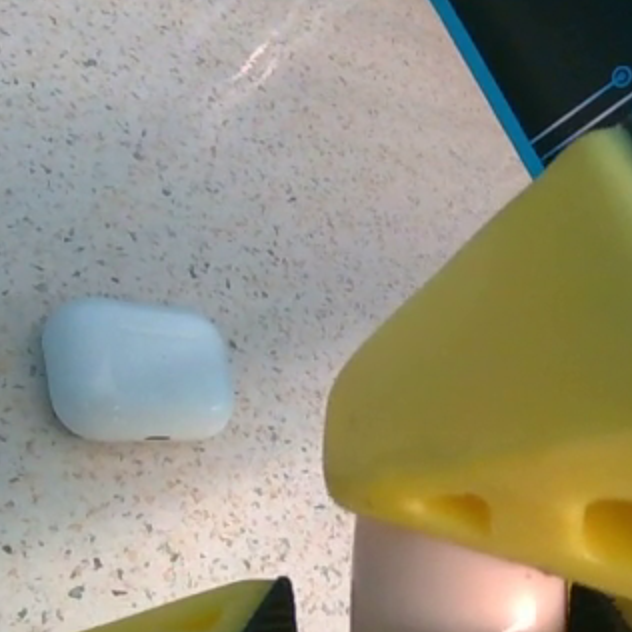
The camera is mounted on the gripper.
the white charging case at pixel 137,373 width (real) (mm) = 55
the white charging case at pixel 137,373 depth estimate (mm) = 229
